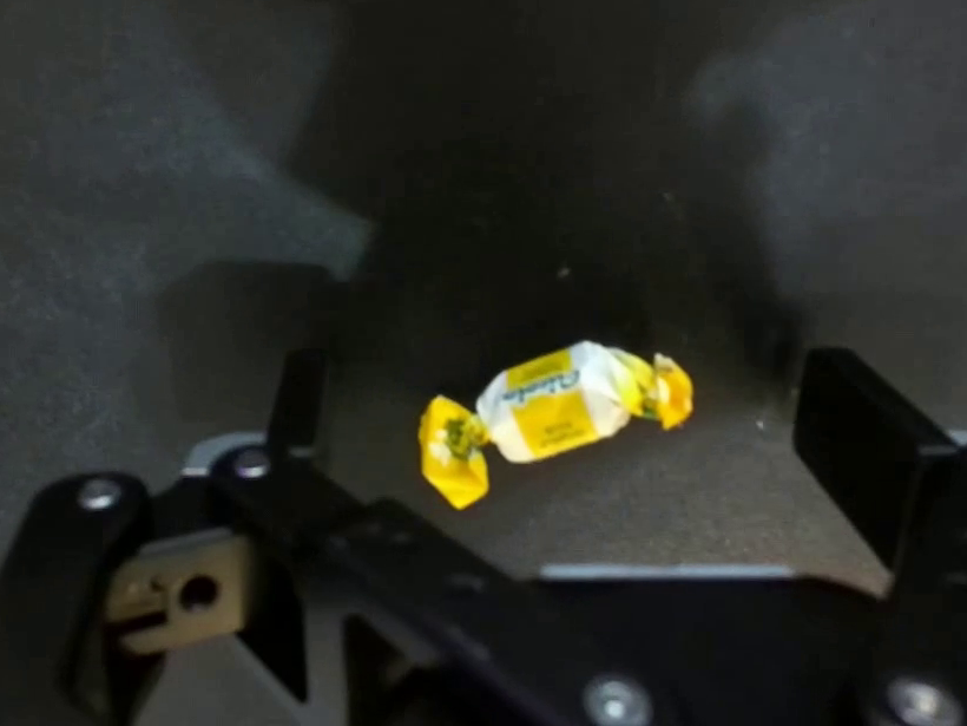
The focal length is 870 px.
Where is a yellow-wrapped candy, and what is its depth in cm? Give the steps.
Location: (564, 399)
Edge pixels: (421, 463), (677, 364)
Span in the image = √((677 - 421)² + (463 - 364)²) = 274 px
Physical span ≈ 5.1 cm
Depth = focal length × physical span / span in the image = 870 × 5.1 / 274 = 16.2 cm
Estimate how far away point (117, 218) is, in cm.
16.0
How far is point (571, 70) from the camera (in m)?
0.151
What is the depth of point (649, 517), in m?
0.178
